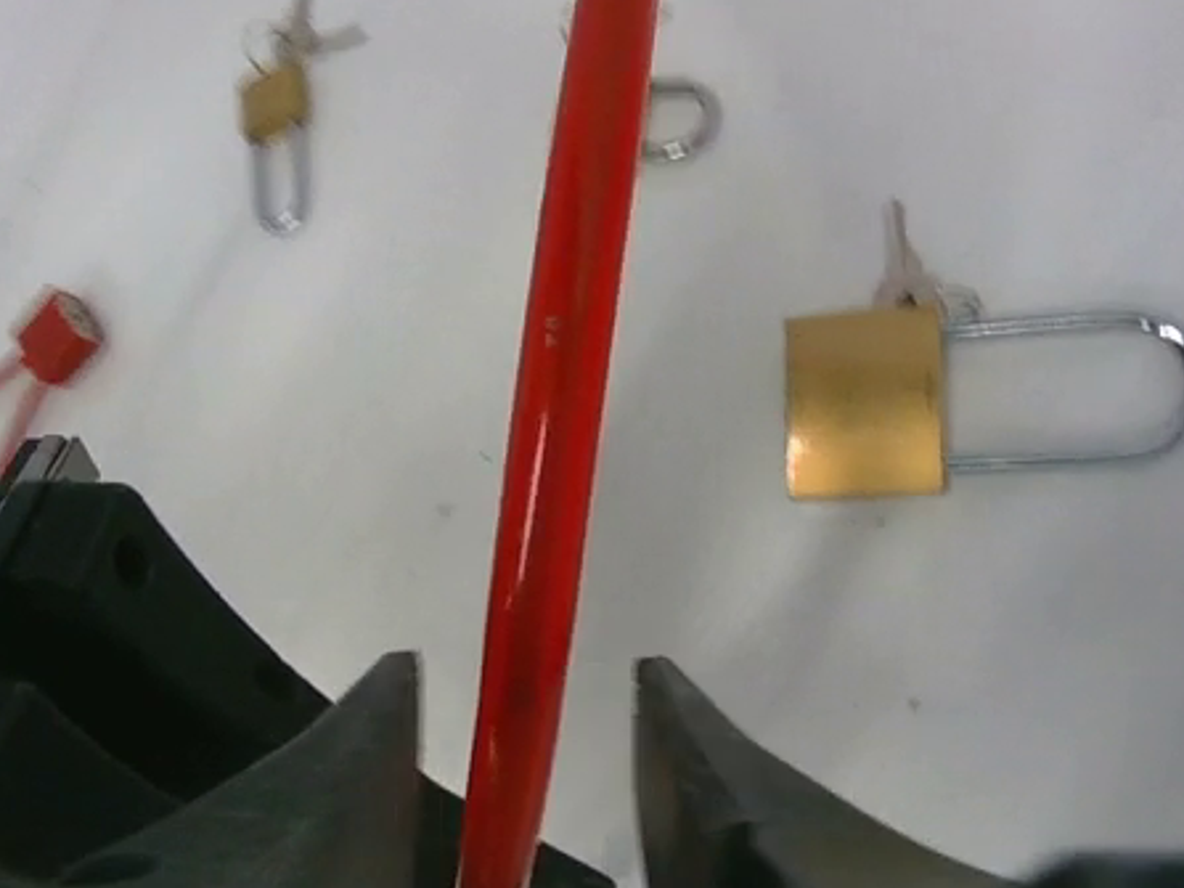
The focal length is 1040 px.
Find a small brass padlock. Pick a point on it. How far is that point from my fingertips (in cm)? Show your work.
Where the fingertips would meet: at (528, 680), depth: about 14.9 cm
Small brass padlock: at (862, 367), depth: about 30.7 cm
Ahead = object depth - fingertip depth = 30.7 - 14.9 = 15.8 cm
Right of the fingertips: about 9.8 cm
Down from the fingertips: about -7.3 cm
Total distance = sqrt(ahead^2 + right^2 + down^2) = sqrt(15.8^2 + 9.8^2 + (-7.3)^2) = 20.0 cm
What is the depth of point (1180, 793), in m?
0.269
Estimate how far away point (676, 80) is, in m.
0.369
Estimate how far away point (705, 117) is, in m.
0.362
